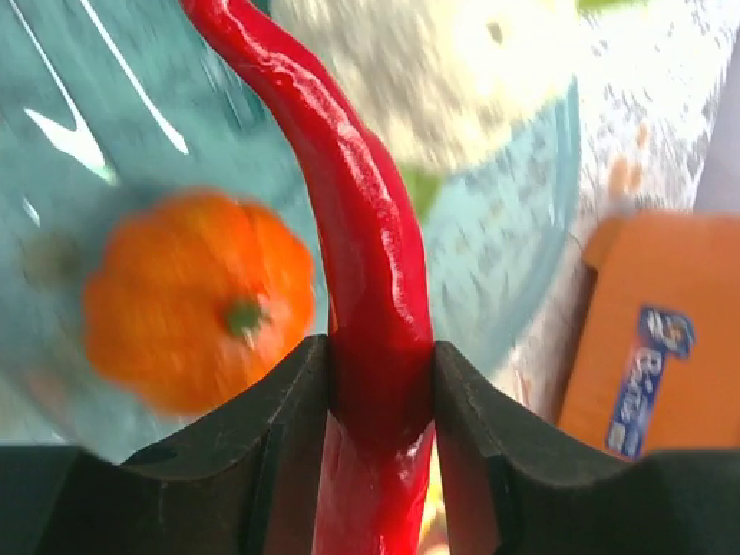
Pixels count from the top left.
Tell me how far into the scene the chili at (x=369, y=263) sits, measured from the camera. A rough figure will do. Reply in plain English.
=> Looking through the camera, the chili at (x=369, y=263) is about 5 inches away.
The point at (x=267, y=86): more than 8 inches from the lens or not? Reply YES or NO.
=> NO
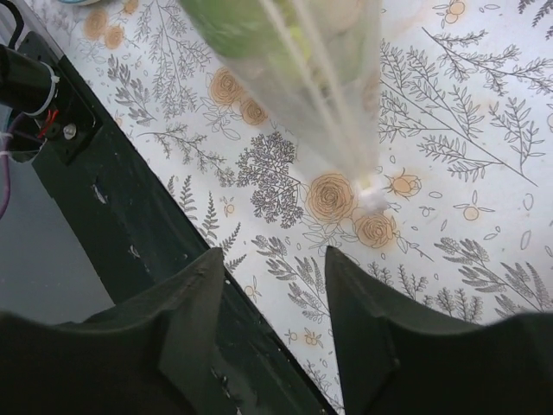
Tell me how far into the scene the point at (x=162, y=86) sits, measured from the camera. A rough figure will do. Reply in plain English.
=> Looking through the camera, the point at (x=162, y=86) is about 14 inches away.
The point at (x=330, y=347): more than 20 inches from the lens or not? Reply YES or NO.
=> NO
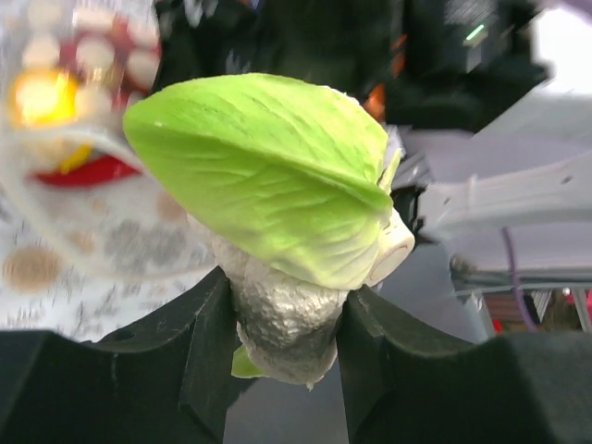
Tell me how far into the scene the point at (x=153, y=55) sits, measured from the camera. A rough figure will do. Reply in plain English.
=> Looking through the camera, the point at (x=153, y=55) is about 13 inches away.
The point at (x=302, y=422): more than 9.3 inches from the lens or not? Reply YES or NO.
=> YES
